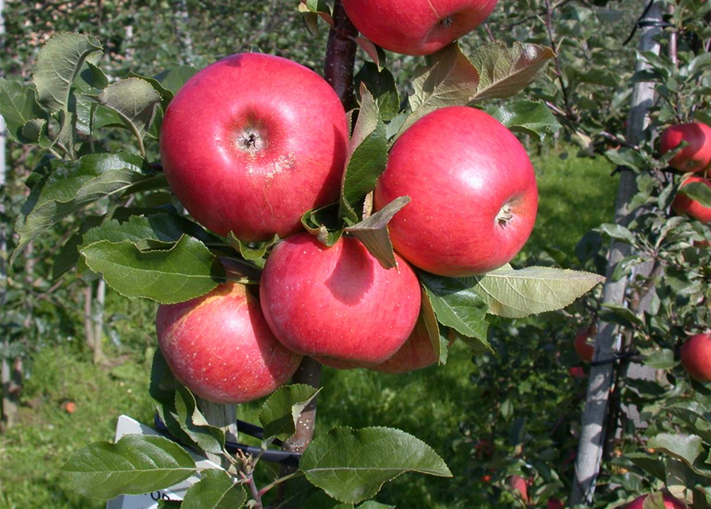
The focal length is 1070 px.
Depth reading at the surface at (303, 282) in cm?
=> 44.8
Is it more than 30 cm from the camera to the apple leaf at (76, 191)? (yes/no)
=> Yes.
I'd like the distance from the camera to the ripe red apple at (254, 145). [cm]
=> 45.2
Depth to the green leaf at (156, 269), please. [cm]
=> 45.4
Need depth of the surface at (443, 199) from the camera. [cm]
=> 44.8
Determine whether the surface at (282, 246) is positioned at a distance of less than 100 cm from the camera. (yes/no)
=> Yes.
Estimate how far the ripe red apple at (254, 145) lies from the green leaf at (156, 269) in the physical scene. [cm]
=> 6.7
